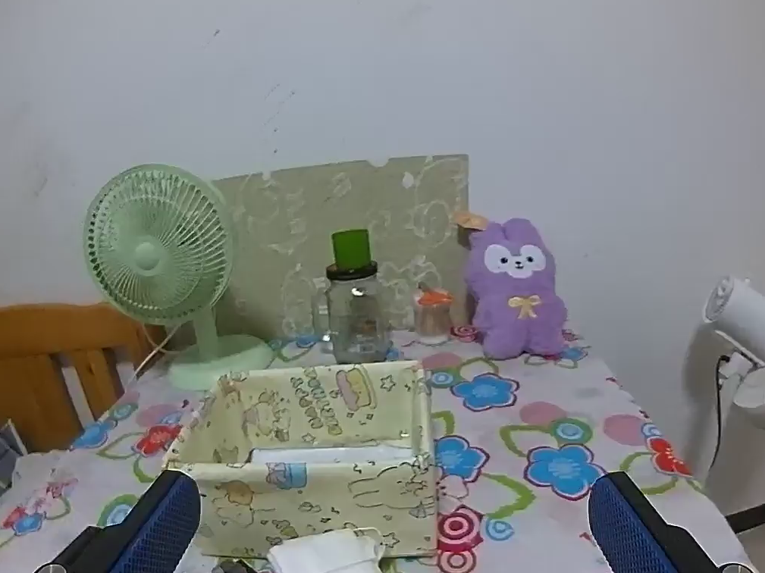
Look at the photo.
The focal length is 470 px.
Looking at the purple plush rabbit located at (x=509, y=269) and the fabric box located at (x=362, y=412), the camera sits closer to the fabric box.
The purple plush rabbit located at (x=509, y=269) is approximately 119 millimeters in width.
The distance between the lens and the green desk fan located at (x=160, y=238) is 508 millimeters.
